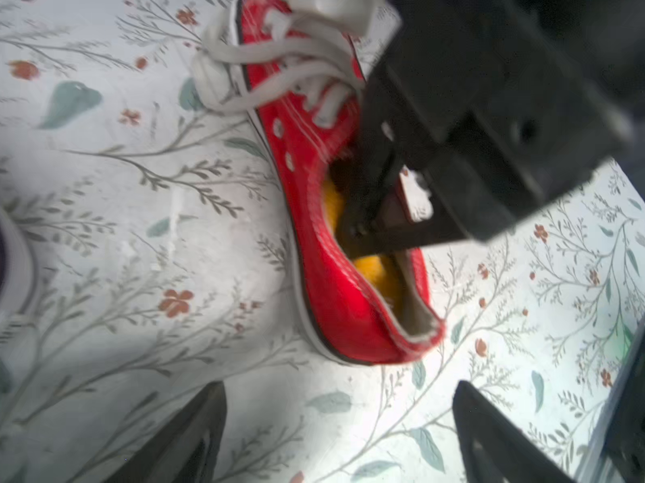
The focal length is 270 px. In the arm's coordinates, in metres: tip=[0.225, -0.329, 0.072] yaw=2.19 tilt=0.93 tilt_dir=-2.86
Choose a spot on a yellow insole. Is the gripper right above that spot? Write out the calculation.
Yellow insole: at (378, 267)
Going straight down, the gripper lands at: (293, 383)
Error right in the image ≈ 0.024 m
Error up in the image ≈ 0.048 m
Image right, in the arm's axes = (cos(yaw), sin(yaw)) = (cos(2.19), sin(2.19)) = (-0.580, 0.814)
Image up, in the arm's axes = (-sin(yaw), cos(yaw)) = (-0.814, -0.580)
Move = error right × image right + error up × image up = 0.024 × (-0.580, 0.814) + 0.048 × (-0.814, -0.580) = (-0.053, -0.008) m
New position = tip + move = (0.225, -0.329) + (-0.053, -0.008) = (0.172, -0.337) m
Length of the move = √((-0.053)² + (-0.008)²) = 0.054 m
Lined up (within 0.02 m)? 0.054 ≥ 0.02, so no
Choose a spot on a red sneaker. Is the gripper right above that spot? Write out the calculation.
Red sneaker: at (370, 319)
Going straight down, the gripper lands at: (293, 383)
Error right in the image ≈ 0.012 m
Error up in the image ≈ 0.024 m
Image right, in the arm's axes = (cos(yaw), sin(yaw)) = (cos(2.19), sin(2.19)) = (-0.580, 0.814)
Image up, in the arm's axes = (-sin(yaw), cos(yaw)) = (-0.814, -0.580)
Move = error right × image right + error up × image up = 0.012 × (-0.580, 0.814) + 0.024 × (-0.814, -0.580) = (-0.026, -0.004) m
New position = tip + move = (0.225, -0.329) + (-0.026, -0.004) = (0.199, -0.333) m
Length of the move = √((-0.026)² + (-0.004)²) = 0.026 m
Lined up (within 0.02 m)? 0.026 ≥ 0.02, so no
